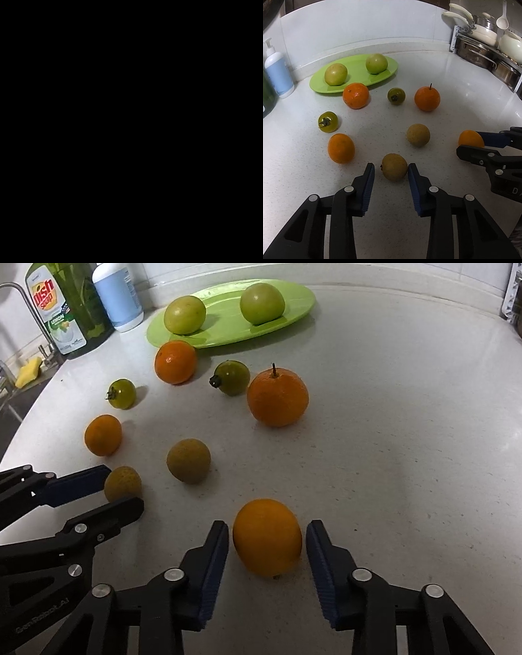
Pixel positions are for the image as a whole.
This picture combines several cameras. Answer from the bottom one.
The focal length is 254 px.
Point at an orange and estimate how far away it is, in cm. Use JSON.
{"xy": [266, 537], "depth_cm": 10.3}
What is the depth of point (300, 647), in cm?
9.8
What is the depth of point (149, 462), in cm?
17.4
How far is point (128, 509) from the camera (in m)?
0.135
